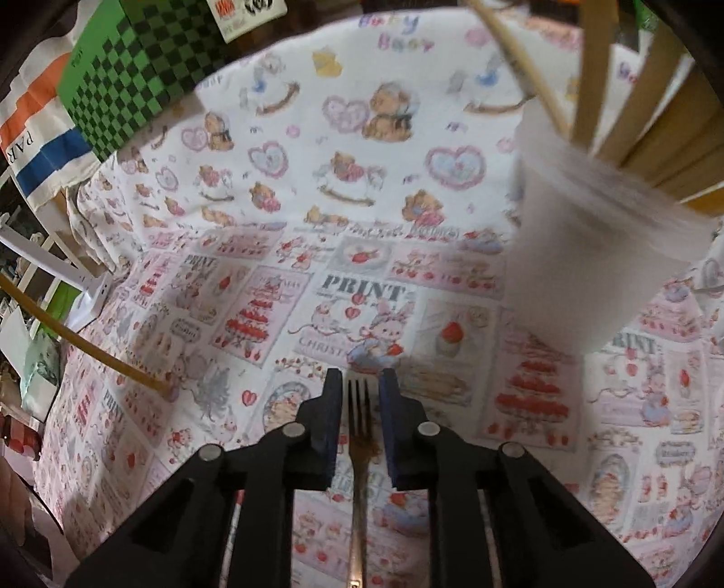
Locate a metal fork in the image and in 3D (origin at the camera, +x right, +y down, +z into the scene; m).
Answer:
(360,434), at (0.000, 0.059, 0.116)

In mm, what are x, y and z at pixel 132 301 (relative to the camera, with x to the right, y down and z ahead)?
(-255, -4, 234)

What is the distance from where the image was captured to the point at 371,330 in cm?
15.1

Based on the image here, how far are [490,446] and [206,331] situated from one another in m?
0.19

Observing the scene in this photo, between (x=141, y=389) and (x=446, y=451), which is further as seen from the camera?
(x=141, y=389)

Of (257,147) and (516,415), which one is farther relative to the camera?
(257,147)

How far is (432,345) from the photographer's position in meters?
0.14

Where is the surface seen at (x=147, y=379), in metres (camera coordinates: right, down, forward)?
(-0.141, 0.049, 0.139)

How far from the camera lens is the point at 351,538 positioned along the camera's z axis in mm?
90

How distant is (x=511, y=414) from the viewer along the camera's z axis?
107mm

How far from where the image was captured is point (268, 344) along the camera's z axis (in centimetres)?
16.0

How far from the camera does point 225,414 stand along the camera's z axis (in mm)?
139

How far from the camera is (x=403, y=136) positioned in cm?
13.6

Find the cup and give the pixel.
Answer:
(602,253)

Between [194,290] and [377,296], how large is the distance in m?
0.16

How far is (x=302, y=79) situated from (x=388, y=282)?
0.14 meters

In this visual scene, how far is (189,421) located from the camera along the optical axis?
13.9 centimetres

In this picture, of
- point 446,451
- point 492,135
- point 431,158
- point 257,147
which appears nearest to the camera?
point 446,451
